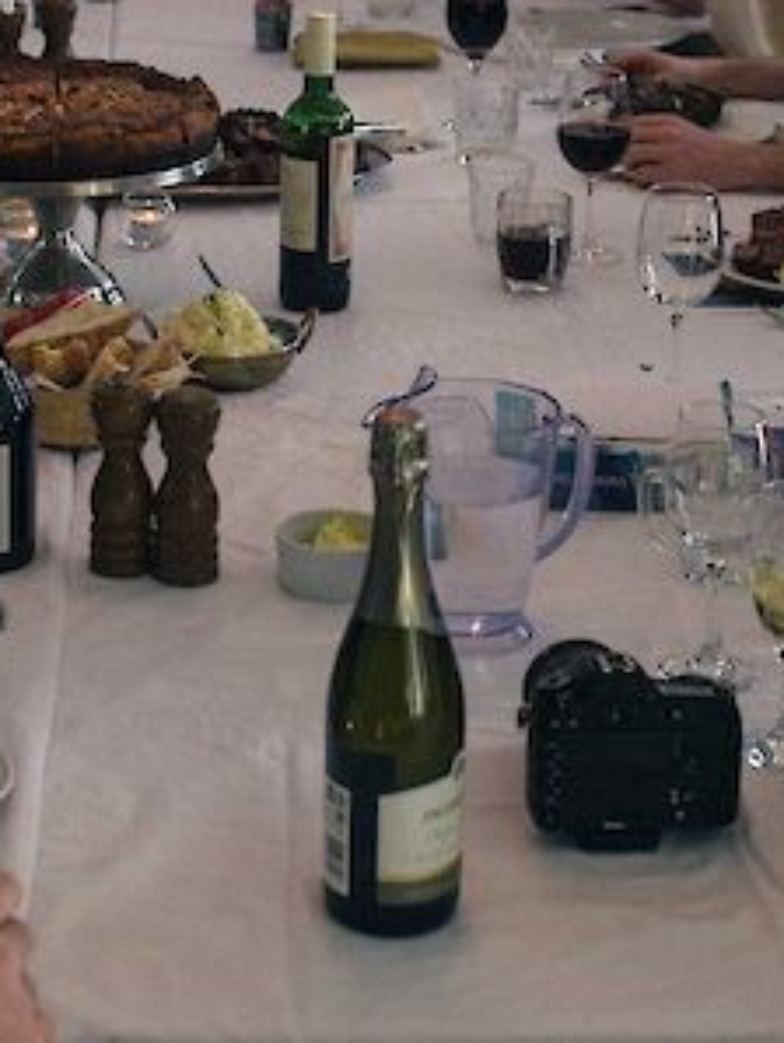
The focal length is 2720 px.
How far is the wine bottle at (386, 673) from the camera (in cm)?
145.7
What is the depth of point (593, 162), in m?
2.777
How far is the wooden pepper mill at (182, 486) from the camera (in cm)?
189.5
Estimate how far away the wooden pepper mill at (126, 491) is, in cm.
190.2
